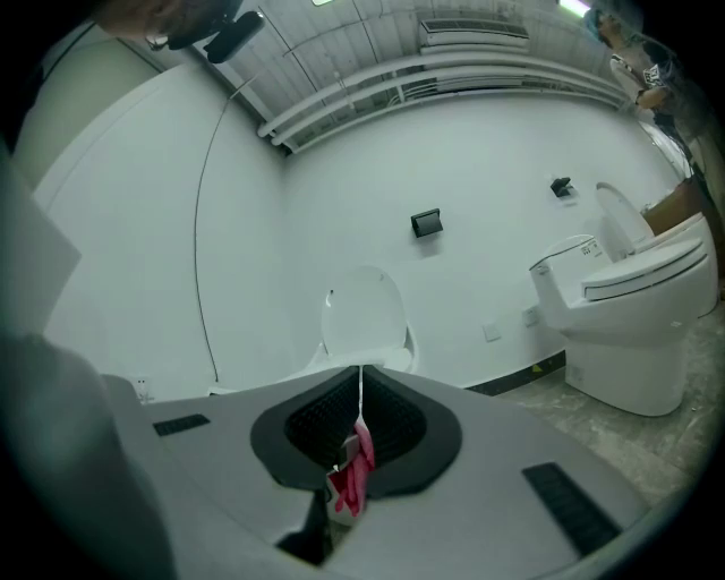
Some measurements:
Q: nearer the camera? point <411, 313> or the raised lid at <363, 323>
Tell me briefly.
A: Closer: the raised lid at <363, 323>
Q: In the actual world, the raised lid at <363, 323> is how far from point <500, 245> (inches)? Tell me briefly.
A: About 35.7 inches, straight-line.
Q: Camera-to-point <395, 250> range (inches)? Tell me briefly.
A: About 41.2 inches.
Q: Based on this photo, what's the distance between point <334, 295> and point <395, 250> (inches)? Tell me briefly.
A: Estimated: 19.7 inches.
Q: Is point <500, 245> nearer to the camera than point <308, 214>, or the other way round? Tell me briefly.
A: Point <500, 245>, it seems.
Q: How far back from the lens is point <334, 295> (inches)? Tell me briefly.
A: It's about 31.1 inches away.
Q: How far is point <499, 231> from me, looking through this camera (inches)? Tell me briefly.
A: Roughly 33.2 inches from the viewpoint.
